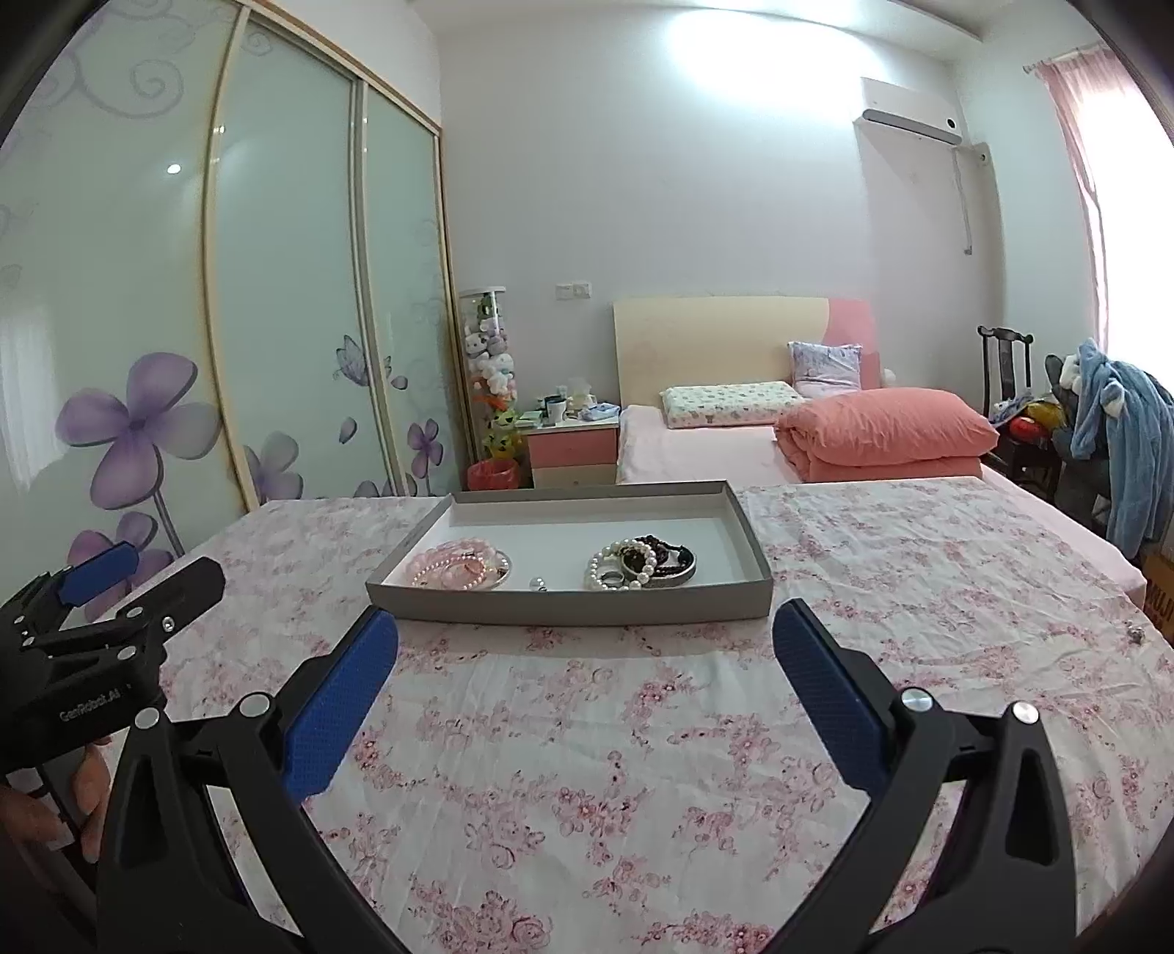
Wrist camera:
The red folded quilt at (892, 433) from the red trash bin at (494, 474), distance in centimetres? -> 178.6
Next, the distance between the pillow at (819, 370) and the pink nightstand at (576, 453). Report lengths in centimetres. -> 135.4
